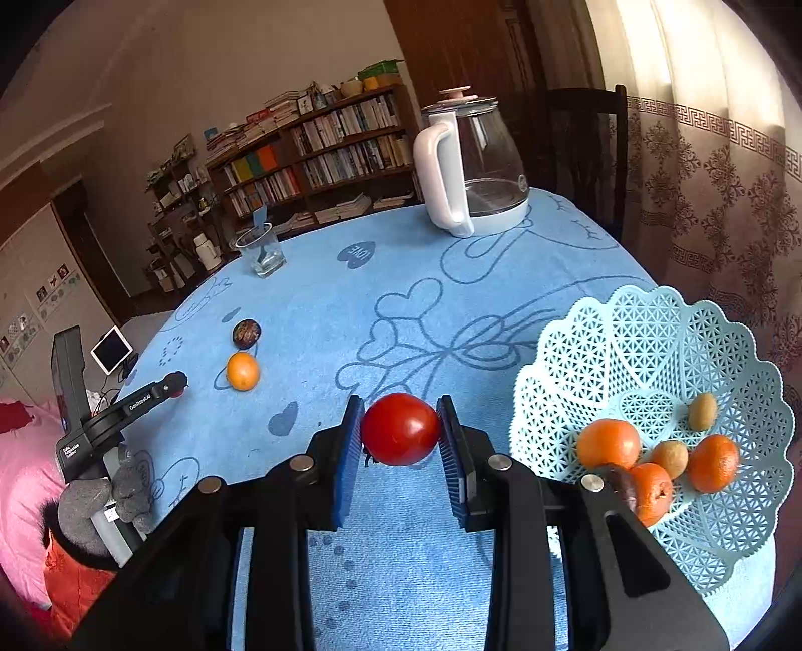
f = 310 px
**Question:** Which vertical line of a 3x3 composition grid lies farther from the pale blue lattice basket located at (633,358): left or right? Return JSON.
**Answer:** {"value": "left"}

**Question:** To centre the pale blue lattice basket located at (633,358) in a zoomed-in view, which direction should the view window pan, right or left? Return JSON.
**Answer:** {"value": "right"}

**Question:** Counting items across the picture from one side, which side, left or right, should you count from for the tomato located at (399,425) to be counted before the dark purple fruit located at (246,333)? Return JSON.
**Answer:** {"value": "right"}

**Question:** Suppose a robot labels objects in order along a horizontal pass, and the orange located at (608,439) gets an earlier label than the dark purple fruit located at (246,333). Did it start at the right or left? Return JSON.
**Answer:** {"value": "right"}

